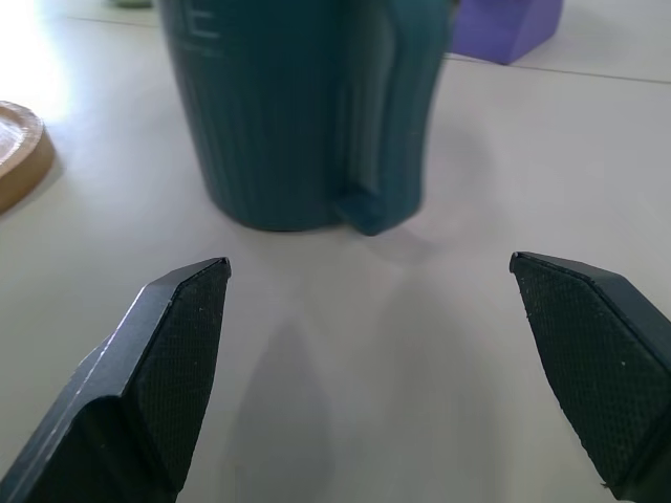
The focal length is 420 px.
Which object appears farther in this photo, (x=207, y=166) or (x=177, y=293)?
(x=207, y=166)

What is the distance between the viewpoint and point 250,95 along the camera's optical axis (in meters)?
0.118

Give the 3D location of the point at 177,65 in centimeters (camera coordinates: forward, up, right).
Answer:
(12.3, 5.6, -4.6)

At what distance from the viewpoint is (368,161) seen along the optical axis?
127 mm

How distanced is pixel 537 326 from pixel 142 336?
8.0cm

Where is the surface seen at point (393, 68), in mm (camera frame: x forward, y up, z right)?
(104, 46, 16)

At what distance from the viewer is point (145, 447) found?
0.199ft

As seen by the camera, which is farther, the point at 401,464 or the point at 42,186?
the point at 42,186

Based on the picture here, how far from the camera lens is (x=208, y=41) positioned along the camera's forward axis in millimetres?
110

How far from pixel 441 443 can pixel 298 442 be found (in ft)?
0.118

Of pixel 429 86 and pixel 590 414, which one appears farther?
pixel 429 86

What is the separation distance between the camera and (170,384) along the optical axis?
6.6cm

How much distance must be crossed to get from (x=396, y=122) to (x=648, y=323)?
0.076 metres

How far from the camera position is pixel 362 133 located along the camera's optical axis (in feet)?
0.405

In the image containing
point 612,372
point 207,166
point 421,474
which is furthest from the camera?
point 207,166

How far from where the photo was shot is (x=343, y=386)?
115 mm

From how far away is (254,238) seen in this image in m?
0.161

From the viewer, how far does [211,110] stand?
0.127 m

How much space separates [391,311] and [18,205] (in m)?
0.163

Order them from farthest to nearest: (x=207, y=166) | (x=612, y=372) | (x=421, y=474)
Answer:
(x=207, y=166)
(x=421, y=474)
(x=612, y=372)

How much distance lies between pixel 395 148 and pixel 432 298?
0.050 meters

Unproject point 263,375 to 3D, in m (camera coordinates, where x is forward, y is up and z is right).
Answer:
(0.116, -0.035, -0.019)

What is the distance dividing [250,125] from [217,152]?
20 millimetres
